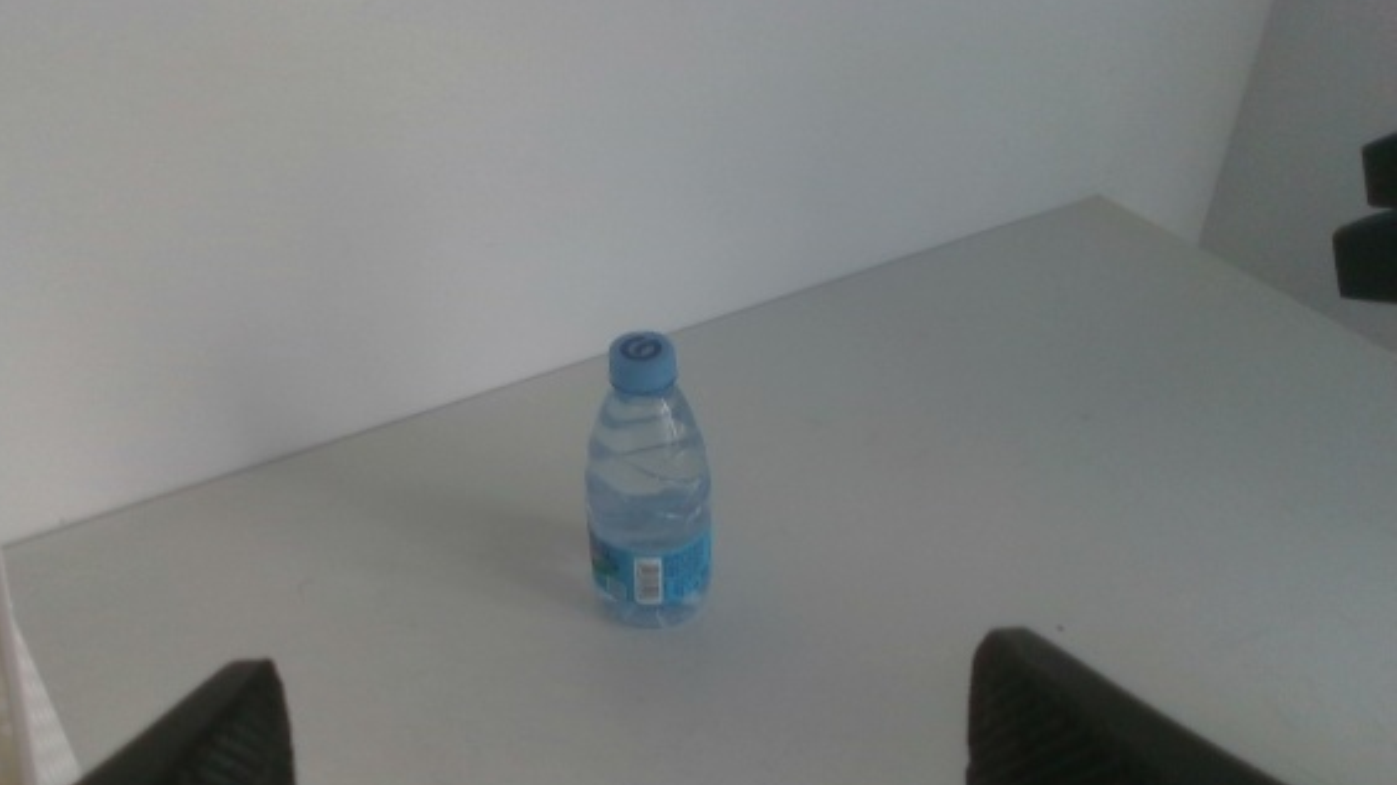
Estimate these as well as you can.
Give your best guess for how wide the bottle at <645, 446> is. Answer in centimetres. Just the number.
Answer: 6.1
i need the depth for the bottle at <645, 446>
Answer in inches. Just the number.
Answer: 20.8
